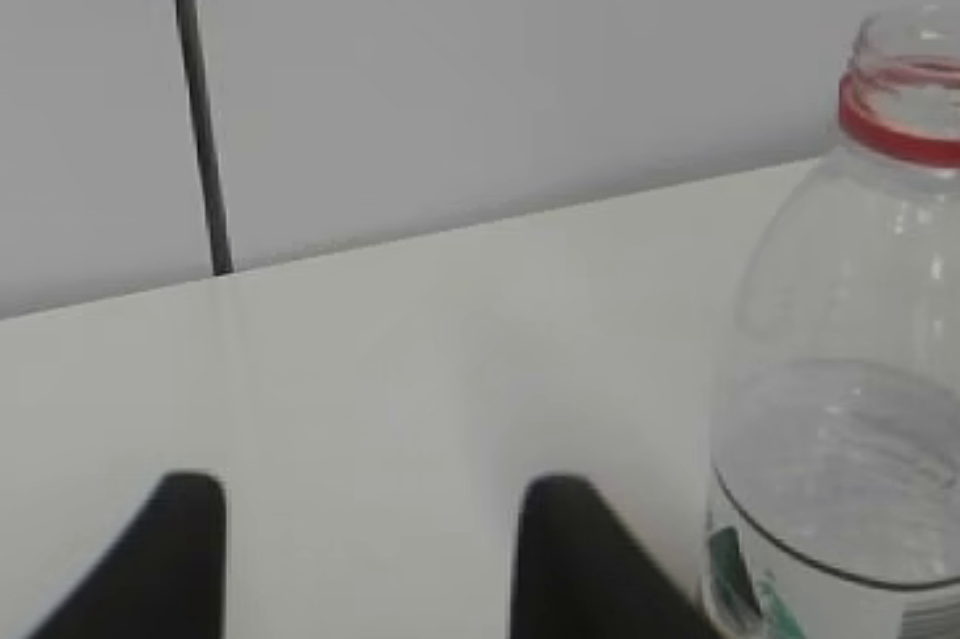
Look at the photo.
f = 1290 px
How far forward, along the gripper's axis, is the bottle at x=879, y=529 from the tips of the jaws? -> 10.0cm
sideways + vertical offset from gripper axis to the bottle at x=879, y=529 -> right 9.2cm, then down 6.6cm
